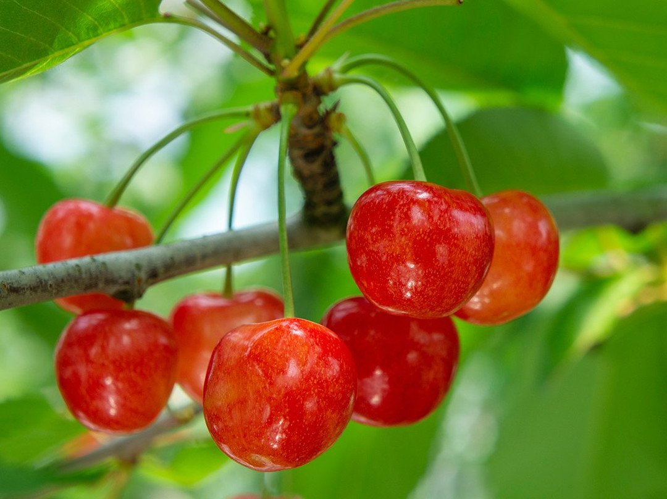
Determine the length of the cherry stem at (282, 202). (Unit: inches)
Around 1.3 inches.
Before I do anything, I need to know how wide the red cherry at (278, 392) is. (Unit: inches)
Around 0.9 inches.
What depth does the camera see the cherry stem at (282, 202) at? (Unit: inches)
Around 6.2 inches.
Range to the red cherry at (278, 392)? (Unit: inches)
Around 5.6 inches.
